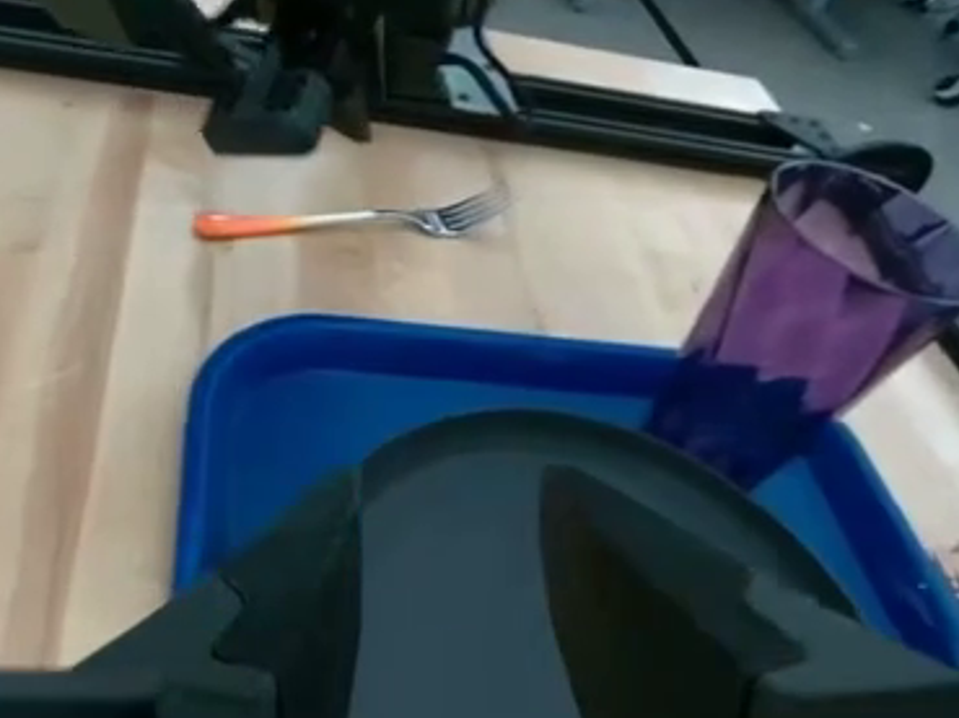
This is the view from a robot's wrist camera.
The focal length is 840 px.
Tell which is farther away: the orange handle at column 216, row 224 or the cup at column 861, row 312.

It would be the orange handle.

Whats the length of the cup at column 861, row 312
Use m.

Somewhere around 0.147 metres.

